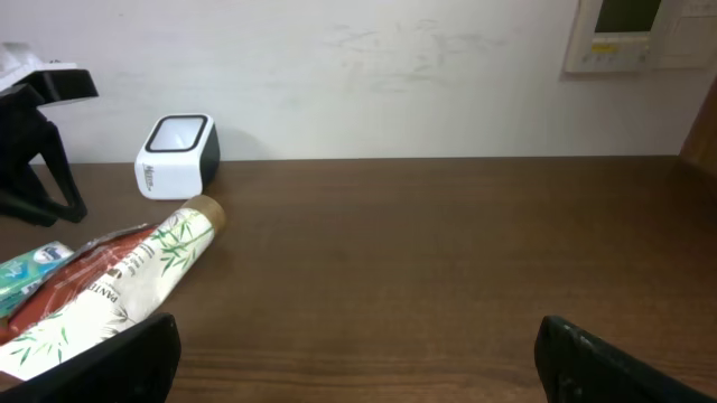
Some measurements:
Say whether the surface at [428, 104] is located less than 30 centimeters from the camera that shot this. no
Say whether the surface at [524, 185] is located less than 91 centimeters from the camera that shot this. yes
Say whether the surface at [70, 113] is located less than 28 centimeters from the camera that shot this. no
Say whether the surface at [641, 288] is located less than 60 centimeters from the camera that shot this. yes
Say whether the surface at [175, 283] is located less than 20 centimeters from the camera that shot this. no
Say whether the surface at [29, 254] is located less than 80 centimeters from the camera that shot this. yes
